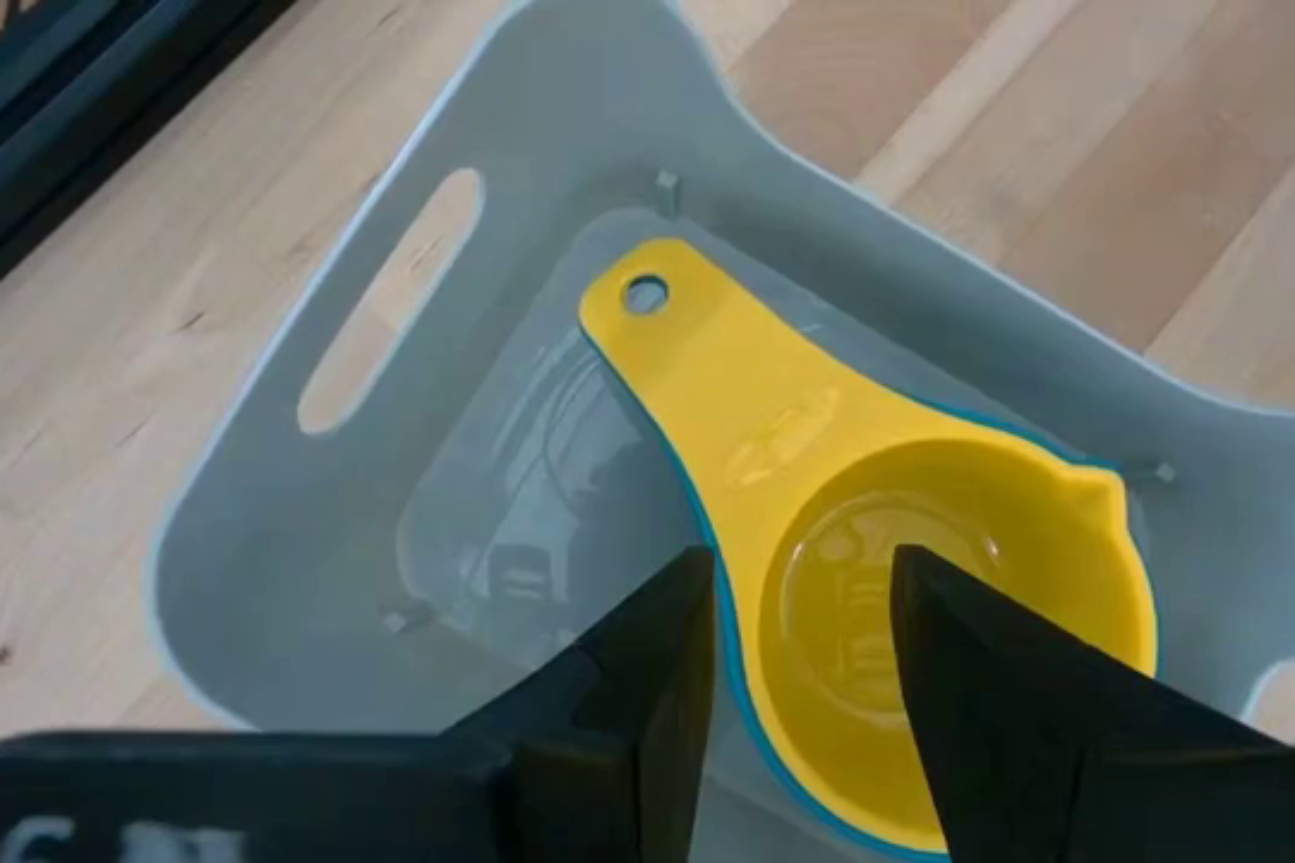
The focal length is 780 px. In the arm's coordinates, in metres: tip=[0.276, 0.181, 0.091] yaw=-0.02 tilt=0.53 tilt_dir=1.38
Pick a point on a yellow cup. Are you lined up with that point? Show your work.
Yellow cup: pixel (835, 471)
Going straight down, the gripper lands at: (763, 574)
Offset right in the image ≈ 0.014 m
Offset up in the image ≈ 0.019 m
Image right, in the arm's axes = (cos(yaw), sin(yaw)) = (cos(-0.02), sin(-0.02)) = (1.000, -0.020)
Image up, in the arm's axes = (-sin(yaw), cos(yaw)) = (0.020, 1.000)
Move = offset right * image right + offset up * image up = 0.014 * (1.000, -0.020) + 0.019 * (0.020, 1.000) = (0.014, 0.019) m
New position = tip + move = (0.276, 0.181) + (0.014, 0.019) = (0.290, 0.200) m
Length of the move = sqrt(0.014^2 + 0.019^2) = 0.024 m
Lined up (within 0.02 m)? 0.024 >= 0.02, so no
